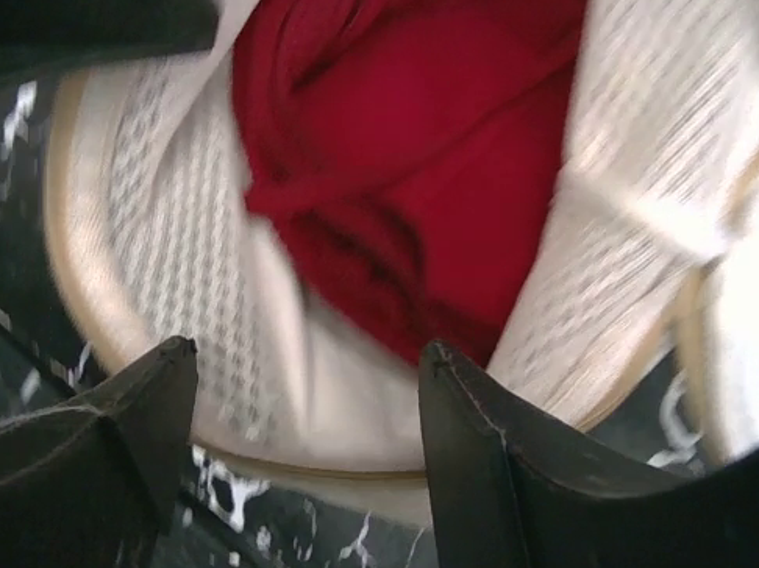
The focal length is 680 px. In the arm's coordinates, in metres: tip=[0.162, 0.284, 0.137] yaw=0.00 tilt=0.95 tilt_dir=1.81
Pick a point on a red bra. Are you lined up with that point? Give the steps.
Red bra: pixel (409, 141)
Going straight down, the gripper lands at: (347, 343)
Offset right in the picture: about 0.017 m
Offset up in the picture: about 0.054 m
Picture right, in the arm's axes = (cos(yaw), sin(yaw)) = (cos(0.00), sin(0.00)) = (1.000, 0.000)
Picture up, in the arm's axes = (-sin(yaw), cos(yaw)) = (0.000, 1.000)
Move = offset right * picture right + offset up * picture up = 0.017 * (1.000, 0.000) + 0.054 * (0.000, 1.000) = (0.017, 0.054) m
Goal = tip + move = (0.162, 0.284) + (0.017, 0.054) = (0.179, 0.338) m
Distance to move = sqrt(0.017^2 + 0.054^2) = 0.057 m
Lined up (within 0.02 m)? 0.057 >= 0.02, so no
